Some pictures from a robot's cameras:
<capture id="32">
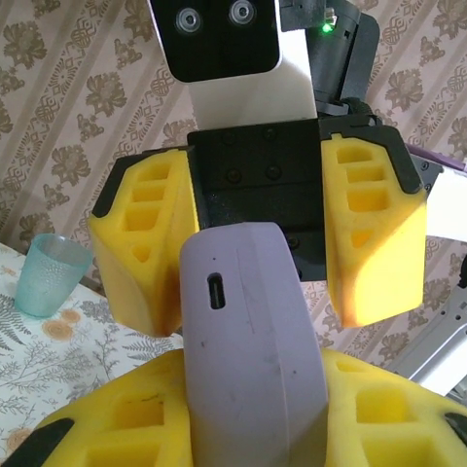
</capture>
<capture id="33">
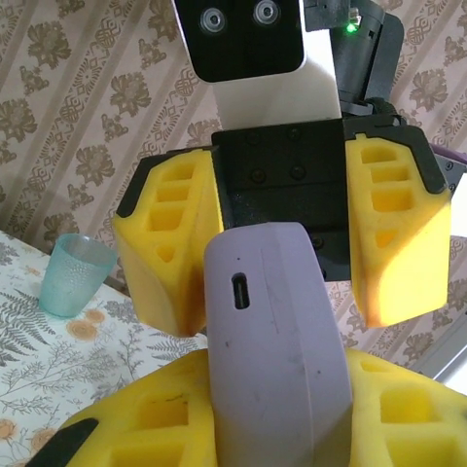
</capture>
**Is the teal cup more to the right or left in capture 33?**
left

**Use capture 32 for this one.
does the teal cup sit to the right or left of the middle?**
left

